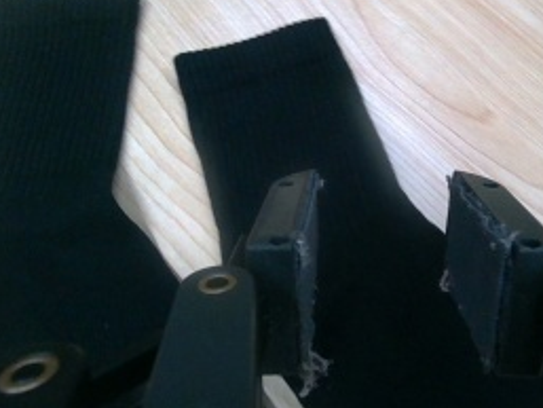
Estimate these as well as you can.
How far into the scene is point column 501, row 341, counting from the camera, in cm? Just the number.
7.4
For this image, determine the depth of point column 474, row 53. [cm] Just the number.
20.4
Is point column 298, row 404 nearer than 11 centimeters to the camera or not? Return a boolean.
False
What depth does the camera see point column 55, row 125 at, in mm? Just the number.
199
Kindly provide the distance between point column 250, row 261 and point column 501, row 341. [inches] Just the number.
1.8
